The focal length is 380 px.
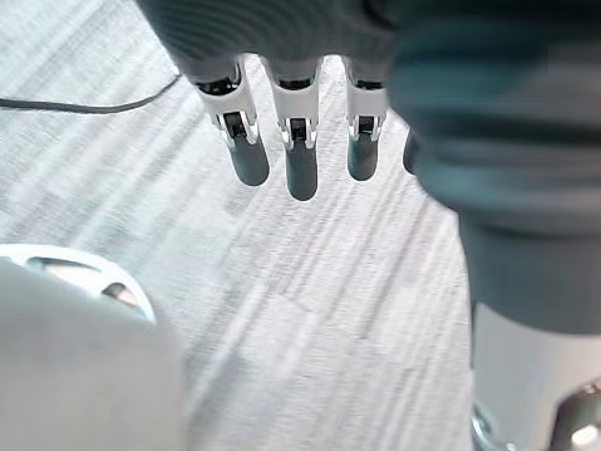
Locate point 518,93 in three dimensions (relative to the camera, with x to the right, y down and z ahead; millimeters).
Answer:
(27, -16, 46)

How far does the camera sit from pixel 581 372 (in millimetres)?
60

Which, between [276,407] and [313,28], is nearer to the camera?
[313,28]

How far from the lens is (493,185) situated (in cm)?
5.2

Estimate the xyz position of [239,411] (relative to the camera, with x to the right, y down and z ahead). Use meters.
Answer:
(-0.083, 0.251, 0.502)

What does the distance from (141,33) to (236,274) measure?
38.8cm

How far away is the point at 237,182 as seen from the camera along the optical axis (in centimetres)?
57.9

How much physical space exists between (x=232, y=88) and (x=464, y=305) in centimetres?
64.0

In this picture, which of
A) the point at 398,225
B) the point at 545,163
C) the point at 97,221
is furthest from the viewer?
the point at 398,225

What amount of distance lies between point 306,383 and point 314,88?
0.488 metres

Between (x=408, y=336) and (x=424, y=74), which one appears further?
(x=408, y=336)

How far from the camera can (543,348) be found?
2.33 inches

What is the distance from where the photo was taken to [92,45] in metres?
0.568

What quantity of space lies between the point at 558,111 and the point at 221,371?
52.7cm

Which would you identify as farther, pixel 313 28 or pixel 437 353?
pixel 437 353

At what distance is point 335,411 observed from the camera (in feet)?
1.772

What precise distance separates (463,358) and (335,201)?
1.146 ft

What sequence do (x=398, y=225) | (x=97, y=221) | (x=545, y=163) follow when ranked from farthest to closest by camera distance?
(x=398, y=225), (x=97, y=221), (x=545, y=163)

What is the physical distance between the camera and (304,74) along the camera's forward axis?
8.6 centimetres

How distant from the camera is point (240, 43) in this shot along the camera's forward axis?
0.234 ft

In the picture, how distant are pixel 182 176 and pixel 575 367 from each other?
552 millimetres

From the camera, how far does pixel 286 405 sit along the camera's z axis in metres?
0.522

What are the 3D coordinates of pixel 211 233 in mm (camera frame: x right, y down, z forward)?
(-128, 11, 551)
